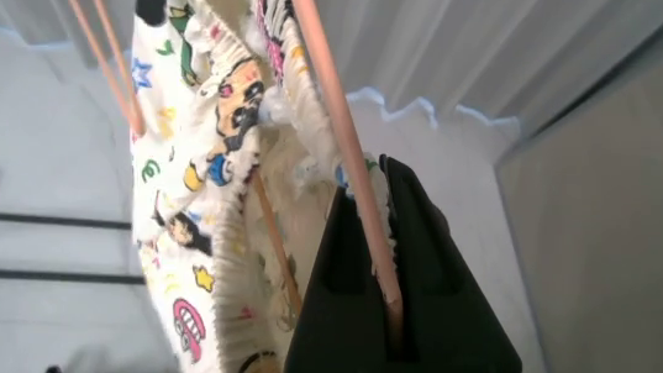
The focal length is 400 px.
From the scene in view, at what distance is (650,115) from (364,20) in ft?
2.647

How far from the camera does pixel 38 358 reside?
930mm

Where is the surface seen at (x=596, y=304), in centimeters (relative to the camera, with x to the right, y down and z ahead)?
(74.3, 33.0, 109.9)

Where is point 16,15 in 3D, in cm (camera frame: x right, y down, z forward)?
(-90.3, -49.1, 115.2)

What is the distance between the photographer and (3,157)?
110.7 centimetres

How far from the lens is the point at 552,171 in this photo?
127.6 centimetres

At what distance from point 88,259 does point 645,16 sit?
166.1 cm

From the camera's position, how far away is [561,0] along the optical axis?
1127mm

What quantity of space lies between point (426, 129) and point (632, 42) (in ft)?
2.212

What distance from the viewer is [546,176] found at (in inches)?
50.97

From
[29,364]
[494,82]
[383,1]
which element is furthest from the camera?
[494,82]

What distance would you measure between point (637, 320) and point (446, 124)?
854 millimetres

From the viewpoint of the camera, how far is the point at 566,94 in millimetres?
1390

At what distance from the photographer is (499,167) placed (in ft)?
4.885

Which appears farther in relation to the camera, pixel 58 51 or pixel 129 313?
pixel 58 51

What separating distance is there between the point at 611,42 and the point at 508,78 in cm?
32.4

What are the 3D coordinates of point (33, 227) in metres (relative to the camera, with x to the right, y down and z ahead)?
(-0.769, 0.107, 1.046)

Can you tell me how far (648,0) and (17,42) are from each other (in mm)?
1868

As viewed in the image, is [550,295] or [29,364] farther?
[550,295]

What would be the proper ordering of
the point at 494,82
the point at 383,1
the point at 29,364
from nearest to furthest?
1. the point at 29,364
2. the point at 383,1
3. the point at 494,82

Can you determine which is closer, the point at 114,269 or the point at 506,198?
the point at 114,269

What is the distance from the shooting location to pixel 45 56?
4.131ft

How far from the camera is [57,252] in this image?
1034 mm
